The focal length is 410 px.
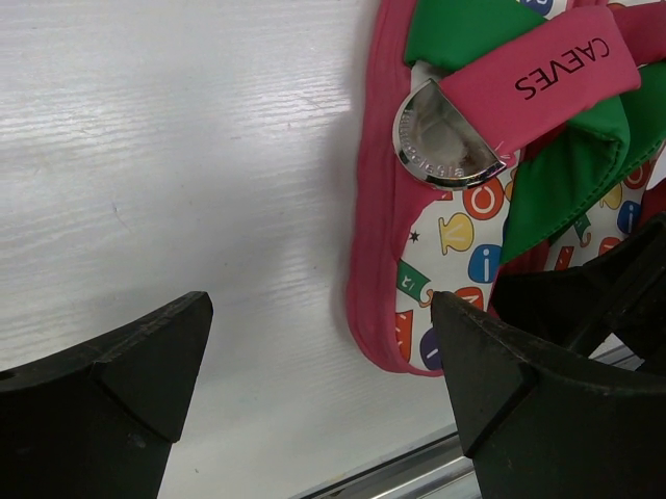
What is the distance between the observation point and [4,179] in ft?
0.538

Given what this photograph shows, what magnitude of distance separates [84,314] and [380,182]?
15.2 cm

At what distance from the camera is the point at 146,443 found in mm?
101

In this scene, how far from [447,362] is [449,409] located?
0.169m

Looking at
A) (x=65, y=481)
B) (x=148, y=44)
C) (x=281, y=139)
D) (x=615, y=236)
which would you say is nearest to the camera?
(x=65, y=481)

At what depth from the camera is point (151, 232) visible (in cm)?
18.9

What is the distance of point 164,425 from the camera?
11.1cm

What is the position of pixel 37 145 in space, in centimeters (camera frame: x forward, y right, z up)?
(16.6, -12.3, 4.6)

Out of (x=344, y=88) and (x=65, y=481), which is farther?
(x=344, y=88)

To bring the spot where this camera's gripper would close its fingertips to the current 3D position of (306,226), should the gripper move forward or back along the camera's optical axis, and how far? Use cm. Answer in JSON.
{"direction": "forward", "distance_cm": 6.7}

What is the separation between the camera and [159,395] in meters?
0.108

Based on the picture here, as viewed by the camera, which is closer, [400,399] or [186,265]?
[186,265]

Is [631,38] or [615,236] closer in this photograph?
[631,38]

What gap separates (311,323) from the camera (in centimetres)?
22.9

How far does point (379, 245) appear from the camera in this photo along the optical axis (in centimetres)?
20.6

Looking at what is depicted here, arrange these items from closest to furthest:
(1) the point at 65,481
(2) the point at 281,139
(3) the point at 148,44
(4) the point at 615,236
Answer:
(1) the point at 65,481
(3) the point at 148,44
(2) the point at 281,139
(4) the point at 615,236

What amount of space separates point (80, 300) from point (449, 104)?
0.184 m

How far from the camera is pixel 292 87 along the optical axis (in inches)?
7.91

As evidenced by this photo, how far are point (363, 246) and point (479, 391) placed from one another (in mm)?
119

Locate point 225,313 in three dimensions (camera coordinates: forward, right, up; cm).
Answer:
(20.9, -5.7, -3.0)

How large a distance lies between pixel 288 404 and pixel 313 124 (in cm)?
15.6

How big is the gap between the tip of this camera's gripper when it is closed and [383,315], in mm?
66

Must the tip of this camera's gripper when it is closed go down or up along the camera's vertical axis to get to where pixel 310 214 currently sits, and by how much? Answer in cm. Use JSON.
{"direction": "up", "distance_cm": 3.8}

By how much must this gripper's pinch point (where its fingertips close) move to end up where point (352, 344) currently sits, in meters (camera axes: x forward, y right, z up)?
(0.092, 0.016, -0.037)

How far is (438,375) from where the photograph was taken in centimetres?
22.4

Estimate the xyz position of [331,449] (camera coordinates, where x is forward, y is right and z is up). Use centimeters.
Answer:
(25.1, -0.3, -12.0)

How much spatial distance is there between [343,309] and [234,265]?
0.223 feet
